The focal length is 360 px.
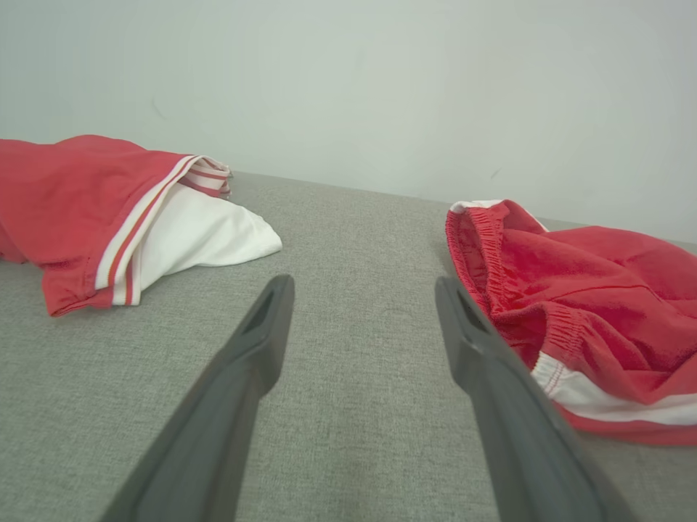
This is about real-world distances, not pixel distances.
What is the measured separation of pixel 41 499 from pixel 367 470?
14.7cm

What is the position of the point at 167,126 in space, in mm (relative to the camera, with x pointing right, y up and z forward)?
(-314, 234, 618)

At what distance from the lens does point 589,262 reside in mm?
252

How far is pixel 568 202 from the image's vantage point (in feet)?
2.16

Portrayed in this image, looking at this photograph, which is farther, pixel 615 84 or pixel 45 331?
pixel 615 84

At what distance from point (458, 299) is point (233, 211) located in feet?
0.81

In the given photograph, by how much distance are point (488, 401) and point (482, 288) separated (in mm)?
209

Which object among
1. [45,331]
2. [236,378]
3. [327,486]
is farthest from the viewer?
[45,331]

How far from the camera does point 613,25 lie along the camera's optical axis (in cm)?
51.8

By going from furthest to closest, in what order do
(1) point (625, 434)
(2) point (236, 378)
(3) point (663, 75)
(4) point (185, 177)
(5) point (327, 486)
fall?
(3) point (663, 75), (4) point (185, 177), (1) point (625, 434), (5) point (327, 486), (2) point (236, 378)

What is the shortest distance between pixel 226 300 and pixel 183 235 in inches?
2.53

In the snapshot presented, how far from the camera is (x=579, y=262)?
0.26 m

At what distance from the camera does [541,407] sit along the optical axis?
0.212 feet

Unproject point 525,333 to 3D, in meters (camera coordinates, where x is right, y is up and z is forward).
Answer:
(0.104, -0.043, 0.204)

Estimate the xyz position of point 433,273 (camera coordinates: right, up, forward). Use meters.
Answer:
(0.071, -0.011, 0.297)

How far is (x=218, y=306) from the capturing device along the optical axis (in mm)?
243

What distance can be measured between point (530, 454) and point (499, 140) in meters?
0.64

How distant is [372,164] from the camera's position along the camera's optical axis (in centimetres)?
63.8

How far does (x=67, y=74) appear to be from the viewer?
57.9 cm

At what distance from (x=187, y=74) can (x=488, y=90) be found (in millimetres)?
487

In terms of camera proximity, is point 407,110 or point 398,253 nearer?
point 398,253

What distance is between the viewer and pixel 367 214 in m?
0.39

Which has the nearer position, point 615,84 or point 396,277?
point 396,277
